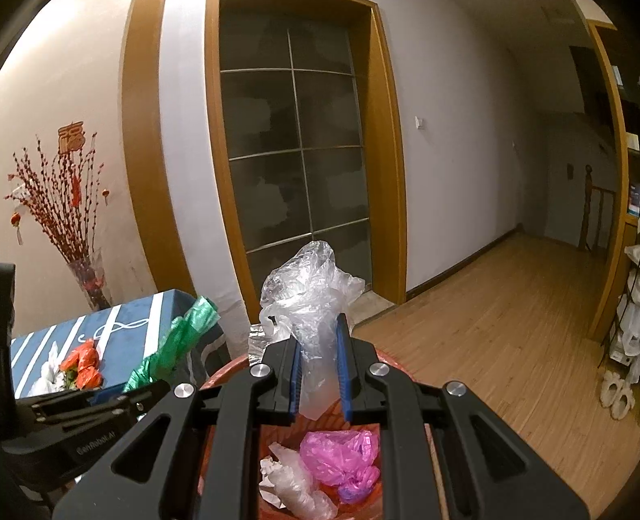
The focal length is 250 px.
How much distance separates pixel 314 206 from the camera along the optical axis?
4.870 feet

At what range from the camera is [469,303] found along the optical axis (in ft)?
5.085

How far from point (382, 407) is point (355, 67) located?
180.7 centimetres

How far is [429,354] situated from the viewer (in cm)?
119.7

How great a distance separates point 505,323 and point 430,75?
1.774 metres

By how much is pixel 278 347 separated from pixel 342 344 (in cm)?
2.5

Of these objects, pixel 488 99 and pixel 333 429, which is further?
pixel 488 99

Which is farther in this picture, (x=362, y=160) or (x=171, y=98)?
(x=362, y=160)

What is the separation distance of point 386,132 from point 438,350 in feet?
4.180

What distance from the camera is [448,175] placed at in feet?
5.303

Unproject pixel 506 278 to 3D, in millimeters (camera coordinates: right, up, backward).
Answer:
(1623, -161, -1751)

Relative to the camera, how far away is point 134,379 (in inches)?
5.36

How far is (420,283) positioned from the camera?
1.753 meters

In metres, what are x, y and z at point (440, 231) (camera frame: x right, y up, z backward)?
(0.897, 0.209, -1.720)

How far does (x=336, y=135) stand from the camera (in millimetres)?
1412

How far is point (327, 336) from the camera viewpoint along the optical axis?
11.0 centimetres

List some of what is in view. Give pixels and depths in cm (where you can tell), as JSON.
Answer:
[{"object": "pink bag", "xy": [342, 454], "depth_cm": 29.9}, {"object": "green bag", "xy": [175, 340], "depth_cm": 15.5}, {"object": "clear plastic bag", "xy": [310, 279]}]
